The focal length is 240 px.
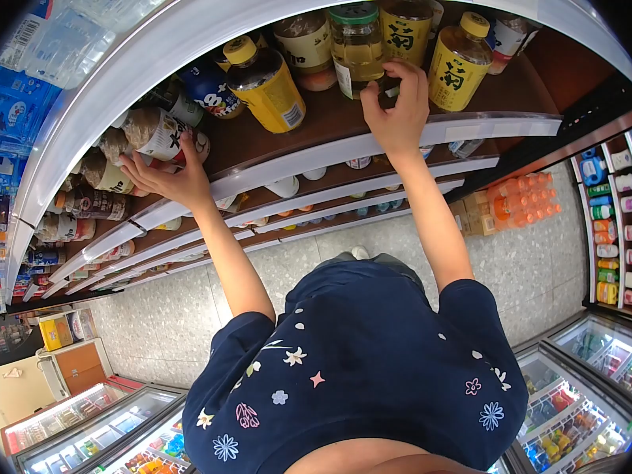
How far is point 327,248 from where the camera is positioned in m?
1.498

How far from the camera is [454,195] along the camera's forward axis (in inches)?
42.52

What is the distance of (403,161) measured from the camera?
11.49 inches

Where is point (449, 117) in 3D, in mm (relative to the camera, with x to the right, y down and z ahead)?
(188, -173, 275)

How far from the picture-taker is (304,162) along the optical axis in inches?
13.58

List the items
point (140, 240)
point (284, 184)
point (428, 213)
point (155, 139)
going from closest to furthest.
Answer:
point (155, 139) < point (428, 213) < point (284, 184) < point (140, 240)

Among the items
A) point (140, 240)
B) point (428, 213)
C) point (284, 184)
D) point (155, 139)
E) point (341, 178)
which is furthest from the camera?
point (140, 240)

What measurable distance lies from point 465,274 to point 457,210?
0.960 meters

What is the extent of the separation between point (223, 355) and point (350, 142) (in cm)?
33.3

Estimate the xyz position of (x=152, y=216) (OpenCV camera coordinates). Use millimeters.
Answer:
(-335, -48, 413)

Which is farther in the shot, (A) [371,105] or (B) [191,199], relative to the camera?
(B) [191,199]

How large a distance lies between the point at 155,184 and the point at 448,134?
0.442 metres

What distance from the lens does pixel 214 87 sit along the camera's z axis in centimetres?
26.3

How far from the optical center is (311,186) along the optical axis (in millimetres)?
656

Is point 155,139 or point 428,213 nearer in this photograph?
point 155,139

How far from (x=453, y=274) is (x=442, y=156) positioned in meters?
0.409

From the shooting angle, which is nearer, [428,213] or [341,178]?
[428,213]

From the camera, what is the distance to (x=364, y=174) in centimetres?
65.9

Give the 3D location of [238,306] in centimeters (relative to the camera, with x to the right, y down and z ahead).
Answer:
(-12.8, 11.5, 37.6)

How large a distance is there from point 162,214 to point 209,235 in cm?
16.6

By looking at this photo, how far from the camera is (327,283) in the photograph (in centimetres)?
44.5

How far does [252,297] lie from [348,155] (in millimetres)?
266

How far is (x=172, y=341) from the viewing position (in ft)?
6.288
